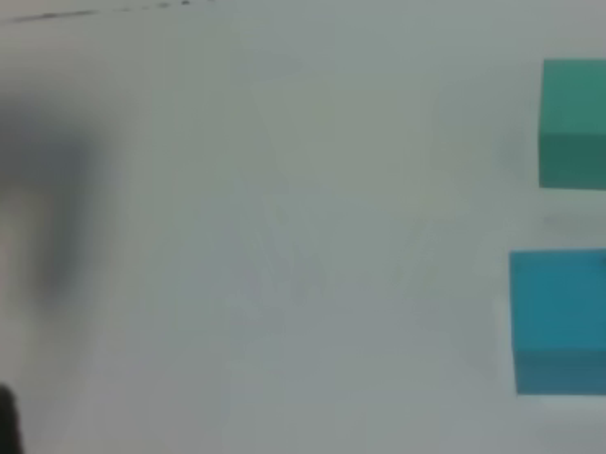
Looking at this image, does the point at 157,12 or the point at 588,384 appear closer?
the point at 588,384

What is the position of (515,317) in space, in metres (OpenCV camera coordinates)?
(0.076, 0.032, 0.354)

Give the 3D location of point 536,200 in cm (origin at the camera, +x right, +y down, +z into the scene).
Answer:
(10.0, -1.1, 42.1)

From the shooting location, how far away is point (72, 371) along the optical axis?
1.361 feet

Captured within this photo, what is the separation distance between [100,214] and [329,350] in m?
0.132

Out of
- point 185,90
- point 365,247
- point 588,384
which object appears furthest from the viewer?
point 185,90

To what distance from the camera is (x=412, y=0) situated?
504mm

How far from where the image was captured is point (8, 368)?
42.1 cm

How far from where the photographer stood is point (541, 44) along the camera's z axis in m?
0.471

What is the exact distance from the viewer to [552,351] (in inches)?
13.69

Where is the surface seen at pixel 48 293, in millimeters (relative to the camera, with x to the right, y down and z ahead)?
(-110, 28, 440)

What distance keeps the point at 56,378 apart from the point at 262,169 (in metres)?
0.127

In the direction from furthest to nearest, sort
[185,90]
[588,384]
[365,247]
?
1. [185,90]
2. [365,247]
3. [588,384]

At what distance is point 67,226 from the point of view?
18.10 inches

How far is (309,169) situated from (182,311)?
88 millimetres

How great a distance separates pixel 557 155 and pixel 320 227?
10.5cm

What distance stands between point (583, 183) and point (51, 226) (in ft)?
0.781

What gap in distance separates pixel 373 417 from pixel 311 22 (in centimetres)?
22.1

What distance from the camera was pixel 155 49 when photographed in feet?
1.699

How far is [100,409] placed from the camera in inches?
15.85

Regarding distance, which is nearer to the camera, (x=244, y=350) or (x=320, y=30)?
(x=244, y=350)

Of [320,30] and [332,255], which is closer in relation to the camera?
[332,255]

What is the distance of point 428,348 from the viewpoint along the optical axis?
1.283ft
